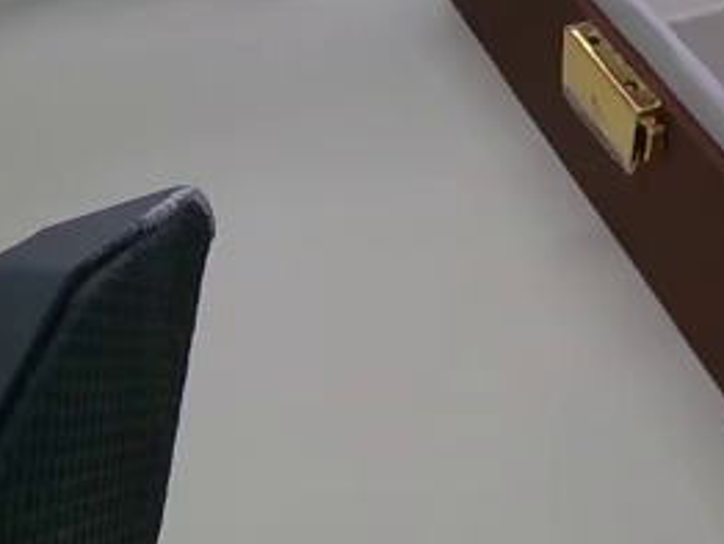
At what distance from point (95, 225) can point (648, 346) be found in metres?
0.158

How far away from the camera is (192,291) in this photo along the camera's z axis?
10.3cm

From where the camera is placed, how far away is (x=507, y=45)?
0.283 metres

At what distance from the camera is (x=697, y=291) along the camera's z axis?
0.693 feet

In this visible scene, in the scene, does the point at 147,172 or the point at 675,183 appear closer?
the point at 675,183

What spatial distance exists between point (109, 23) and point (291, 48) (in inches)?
2.29

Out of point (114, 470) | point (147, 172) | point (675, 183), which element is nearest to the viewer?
point (114, 470)

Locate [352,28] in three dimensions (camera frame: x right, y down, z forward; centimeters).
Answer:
(-0.3, -7.1, 31.5)

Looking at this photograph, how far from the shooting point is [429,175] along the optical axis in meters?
0.269

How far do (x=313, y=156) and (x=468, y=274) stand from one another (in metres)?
0.058

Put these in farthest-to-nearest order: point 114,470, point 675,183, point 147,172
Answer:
point 147,172, point 675,183, point 114,470

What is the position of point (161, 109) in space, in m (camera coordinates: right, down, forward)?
(-0.054, -0.044, 0.298)

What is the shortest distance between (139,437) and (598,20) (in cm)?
16.6

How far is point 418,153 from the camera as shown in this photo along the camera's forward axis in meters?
0.275

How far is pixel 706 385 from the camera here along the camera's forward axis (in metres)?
0.216

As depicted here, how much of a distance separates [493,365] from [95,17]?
0.177 metres

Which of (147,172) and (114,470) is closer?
(114,470)

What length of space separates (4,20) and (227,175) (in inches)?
4.22

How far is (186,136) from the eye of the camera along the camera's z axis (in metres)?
0.289

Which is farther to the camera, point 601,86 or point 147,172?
point 147,172

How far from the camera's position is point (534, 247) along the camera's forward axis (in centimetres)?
24.8

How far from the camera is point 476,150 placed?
0.897 ft

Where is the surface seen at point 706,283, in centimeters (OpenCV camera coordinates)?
(6.7, 0.2, 20.8)
